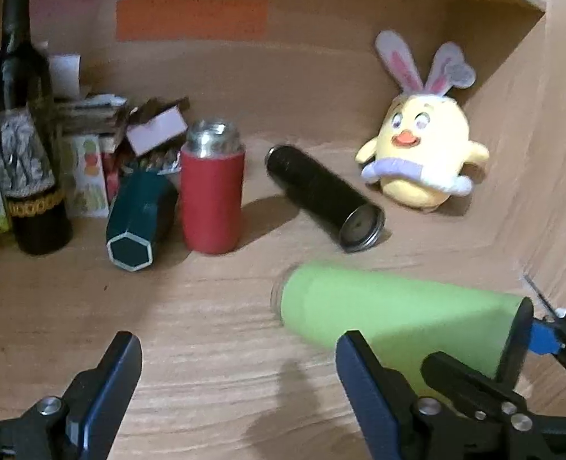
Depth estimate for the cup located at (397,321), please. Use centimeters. 18.7 cm
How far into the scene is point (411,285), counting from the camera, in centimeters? 20.2 cm
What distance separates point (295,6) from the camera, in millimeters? 432 mm
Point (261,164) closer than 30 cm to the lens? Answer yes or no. no
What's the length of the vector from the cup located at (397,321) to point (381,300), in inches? 0.8 in
